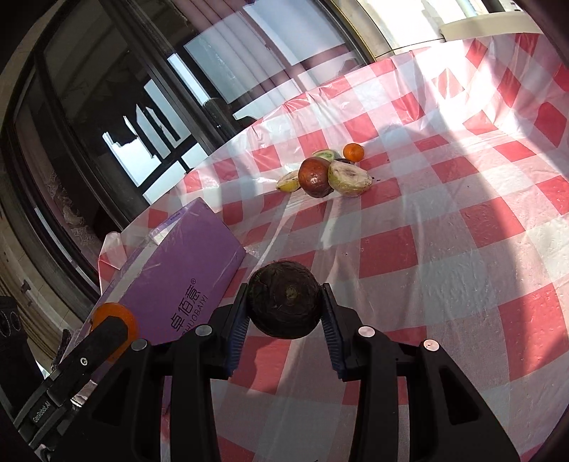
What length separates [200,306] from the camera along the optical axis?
253 mm

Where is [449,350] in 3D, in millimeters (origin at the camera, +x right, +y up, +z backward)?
(104, -72, -95)

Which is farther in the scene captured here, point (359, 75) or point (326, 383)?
point (359, 75)

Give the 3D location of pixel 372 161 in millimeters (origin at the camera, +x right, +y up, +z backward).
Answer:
(157, 135, -356)

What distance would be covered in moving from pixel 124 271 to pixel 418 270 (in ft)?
1.661

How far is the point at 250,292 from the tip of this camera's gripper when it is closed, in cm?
3.3

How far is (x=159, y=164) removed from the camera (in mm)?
2179

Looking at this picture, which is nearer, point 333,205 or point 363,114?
point 333,205

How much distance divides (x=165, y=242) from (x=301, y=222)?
19.6 cm

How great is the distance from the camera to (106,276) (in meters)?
0.347

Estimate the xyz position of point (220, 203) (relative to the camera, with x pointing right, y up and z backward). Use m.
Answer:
(-0.163, 0.082, -0.531)

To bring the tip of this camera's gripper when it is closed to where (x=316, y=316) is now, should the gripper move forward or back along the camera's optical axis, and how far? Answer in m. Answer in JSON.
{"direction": "back", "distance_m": 0.024}

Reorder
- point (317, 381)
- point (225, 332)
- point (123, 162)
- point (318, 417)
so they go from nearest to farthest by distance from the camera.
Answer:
1. point (225, 332)
2. point (318, 417)
3. point (317, 381)
4. point (123, 162)

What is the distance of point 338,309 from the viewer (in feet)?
0.301

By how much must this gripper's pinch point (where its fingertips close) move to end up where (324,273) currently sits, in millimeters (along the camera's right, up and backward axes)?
(39, -2, -92)

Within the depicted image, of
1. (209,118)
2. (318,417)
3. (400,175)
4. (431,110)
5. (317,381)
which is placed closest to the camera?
(318,417)

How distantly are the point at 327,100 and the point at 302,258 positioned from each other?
32.2 centimetres

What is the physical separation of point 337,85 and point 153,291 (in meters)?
0.457

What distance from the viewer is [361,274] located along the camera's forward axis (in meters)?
0.192

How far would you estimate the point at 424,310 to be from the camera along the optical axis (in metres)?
0.129

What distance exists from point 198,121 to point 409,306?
0.625m

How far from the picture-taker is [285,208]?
1.354 feet

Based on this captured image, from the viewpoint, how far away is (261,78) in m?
1.739

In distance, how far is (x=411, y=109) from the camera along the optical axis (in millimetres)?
321

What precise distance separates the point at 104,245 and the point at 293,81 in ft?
6.954

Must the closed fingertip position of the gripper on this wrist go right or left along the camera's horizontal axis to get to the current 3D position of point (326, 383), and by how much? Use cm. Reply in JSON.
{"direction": "right", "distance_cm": 2.8}
